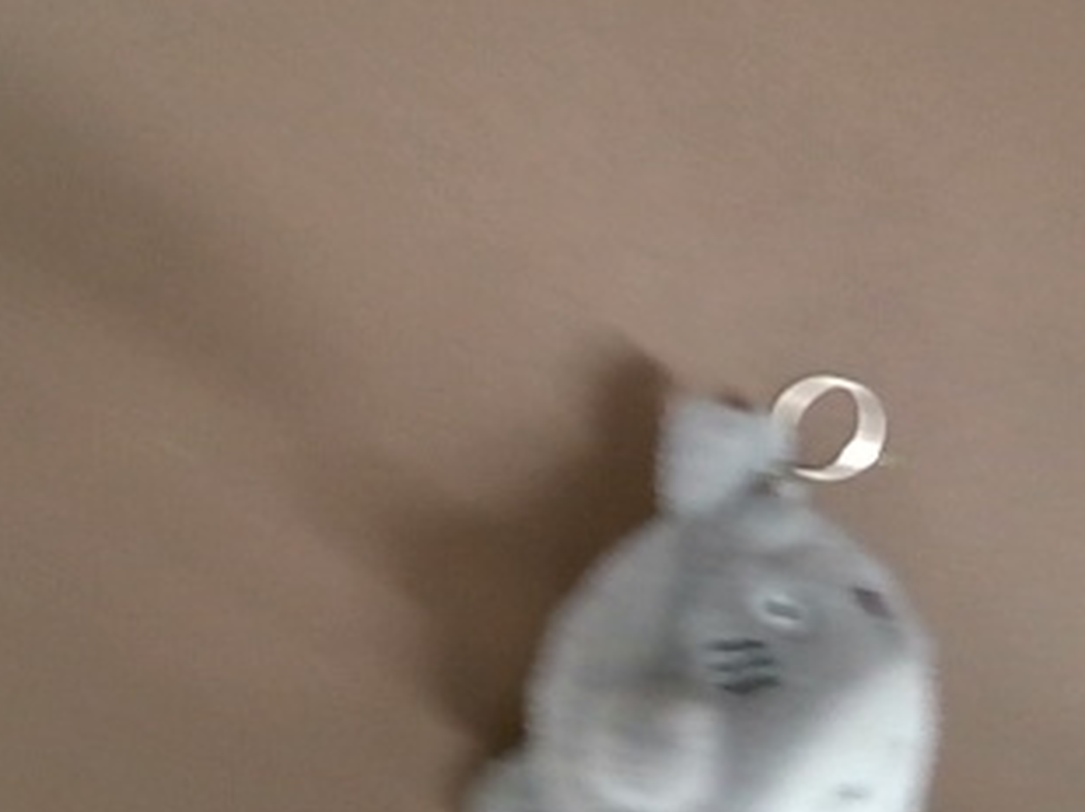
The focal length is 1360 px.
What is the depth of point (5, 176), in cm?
24.6
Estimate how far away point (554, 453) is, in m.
0.29
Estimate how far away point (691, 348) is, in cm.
29.7
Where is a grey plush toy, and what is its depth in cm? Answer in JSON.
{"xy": [729, 747], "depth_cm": 25.2}
